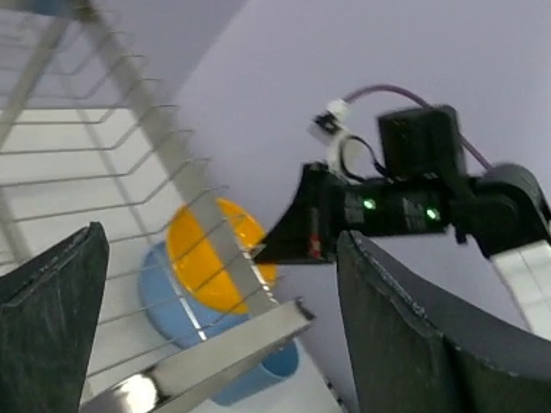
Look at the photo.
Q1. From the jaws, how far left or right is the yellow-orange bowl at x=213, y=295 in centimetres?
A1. My estimate is 2.6 centimetres to the left.

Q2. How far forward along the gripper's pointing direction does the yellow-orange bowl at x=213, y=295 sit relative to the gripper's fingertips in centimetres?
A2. 19.0 centimetres or so.

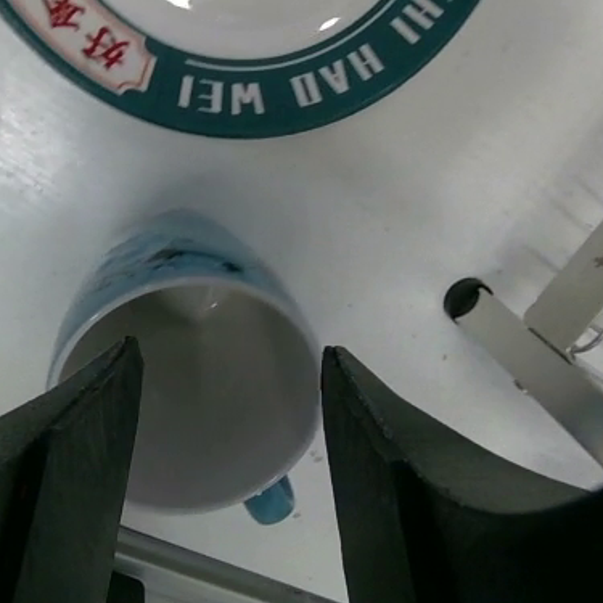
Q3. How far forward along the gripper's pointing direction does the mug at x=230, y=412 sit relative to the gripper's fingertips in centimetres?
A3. 2.4 centimetres or so.

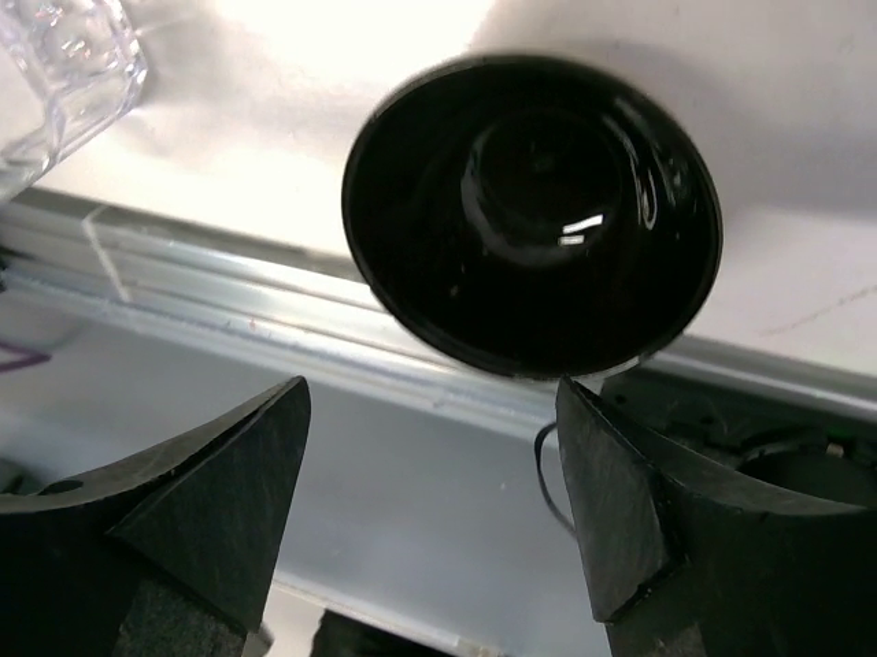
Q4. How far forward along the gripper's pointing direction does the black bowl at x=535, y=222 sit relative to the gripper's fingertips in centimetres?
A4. 7.9 centimetres or so.

